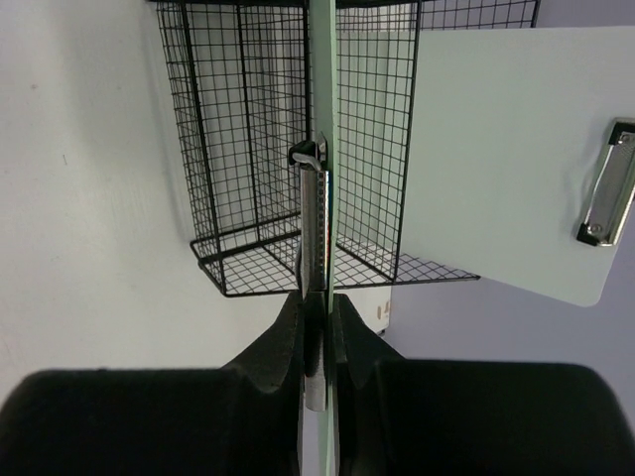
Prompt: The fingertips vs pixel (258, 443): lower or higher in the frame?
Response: Higher.

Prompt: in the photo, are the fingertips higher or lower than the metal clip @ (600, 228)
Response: Lower.

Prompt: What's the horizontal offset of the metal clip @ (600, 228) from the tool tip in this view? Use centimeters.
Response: 22.5 cm to the right.

